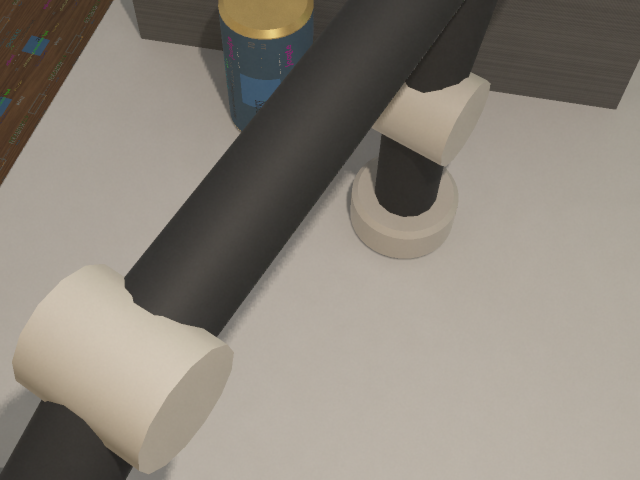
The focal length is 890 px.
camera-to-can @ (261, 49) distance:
605 mm
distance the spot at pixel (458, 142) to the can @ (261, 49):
154 mm
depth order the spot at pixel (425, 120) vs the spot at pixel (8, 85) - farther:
The spot at pixel (8, 85)
